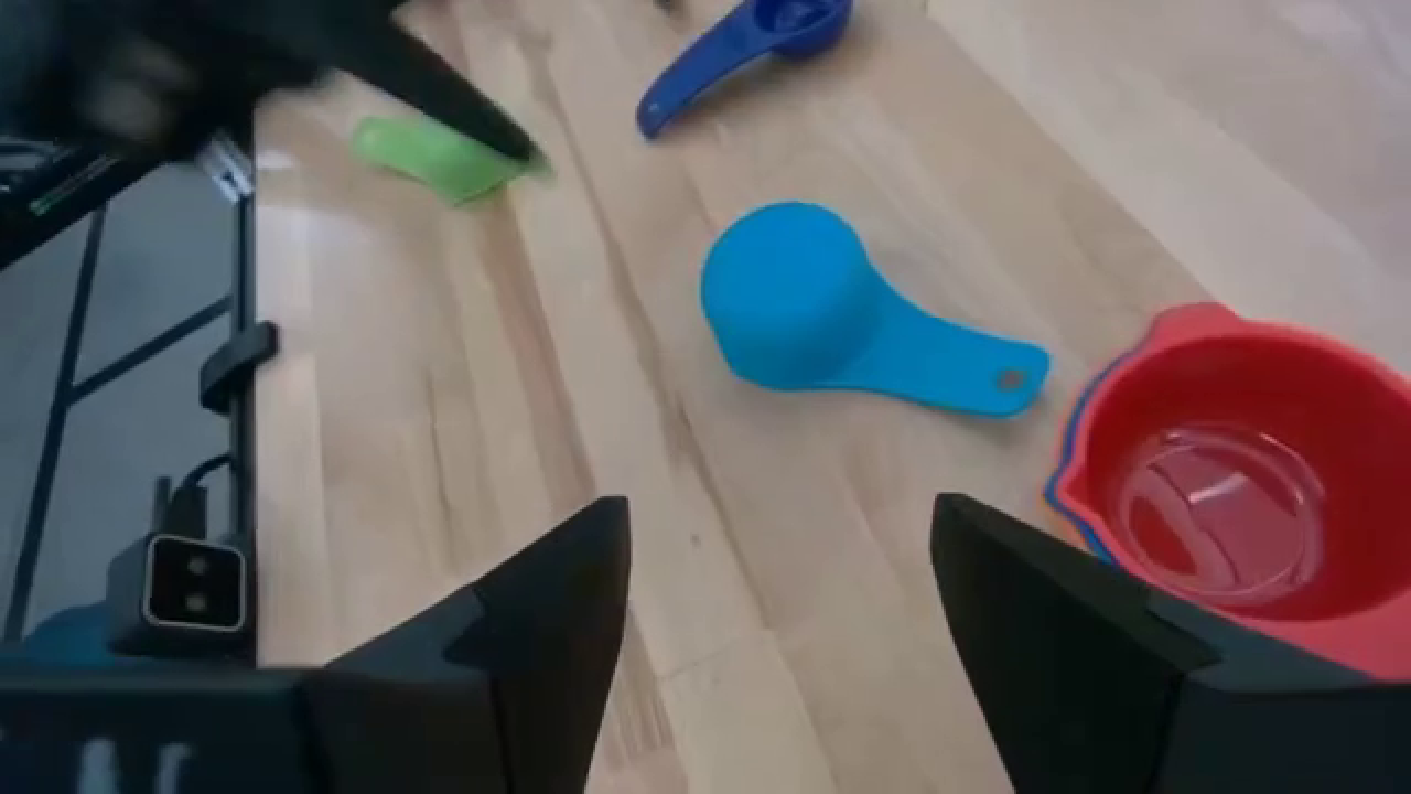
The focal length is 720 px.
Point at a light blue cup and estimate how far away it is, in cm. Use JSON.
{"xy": [816, 327], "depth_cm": 25.6}
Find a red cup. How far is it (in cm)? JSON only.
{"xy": [1231, 481], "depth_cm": 20.3}
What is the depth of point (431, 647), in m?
0.06
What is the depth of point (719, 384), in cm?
29.8
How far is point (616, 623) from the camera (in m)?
0.10
